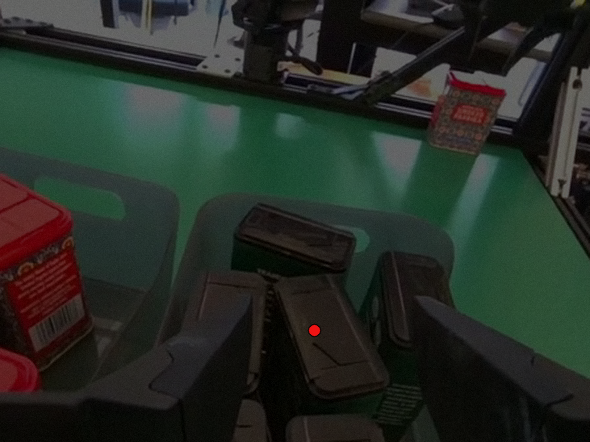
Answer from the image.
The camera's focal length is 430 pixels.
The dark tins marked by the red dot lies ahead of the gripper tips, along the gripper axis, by 4 cm.
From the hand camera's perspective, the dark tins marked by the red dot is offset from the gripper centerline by 3 cm down.
